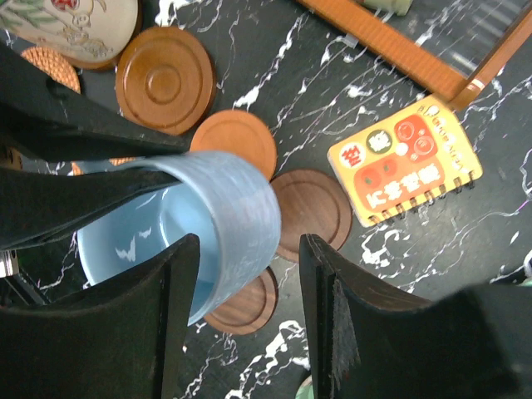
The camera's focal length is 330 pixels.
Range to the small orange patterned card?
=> 27.6 centimeters
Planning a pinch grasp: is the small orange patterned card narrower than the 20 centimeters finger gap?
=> Yes
